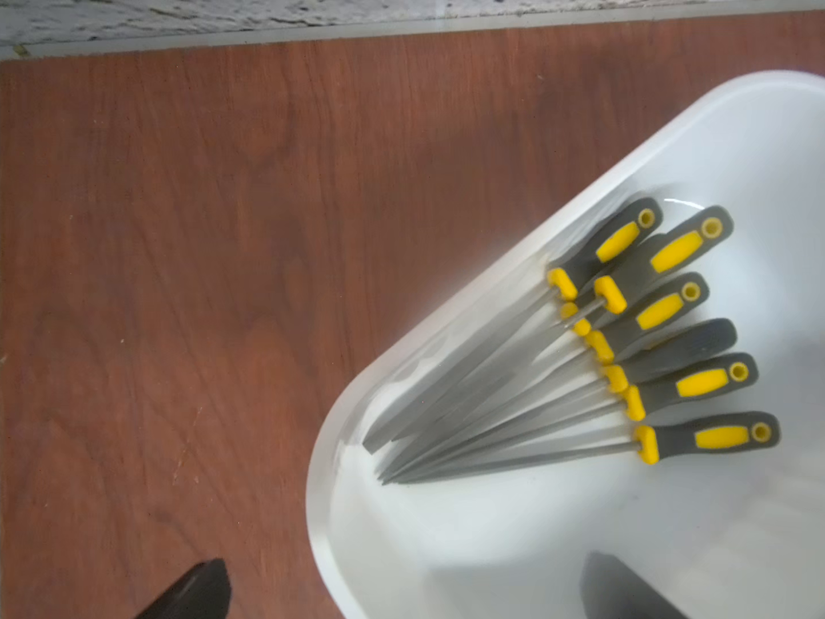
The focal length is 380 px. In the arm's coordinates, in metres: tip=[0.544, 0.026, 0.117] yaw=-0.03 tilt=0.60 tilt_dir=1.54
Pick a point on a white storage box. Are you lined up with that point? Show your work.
White storage box: at (709, 516)
Where the gripper would land if lowered vertically: (411, 479)
Error right in the picture: about 0.150 m
Error up in the picture: about -0.017 m
Picture right, in the arm's axes = (cos(yaw), sin(yaw)) = (cos(-0.03), sin(-0.03)) = (1.000, -0.030)
Picture up, in the arm's axes = (-sin(yaw), cos(yaw)) = (0.030, 1.000)
Move = error right * picture right + error up * picture up = 0.150 * (1.000, -0.030) + (-0.017) * (0.030, 1.000) = (0.149, -0.022) m
New position = tip + move = (0.544, 0.026) + (0.149, -0.022) = (0.693, 0.004) m
Distance to move = sqrt(0.149^2 + (-0.022)^2) = 0.151 m
Lined up (within 0.02 m)? 0.151 >= 0.02, so no
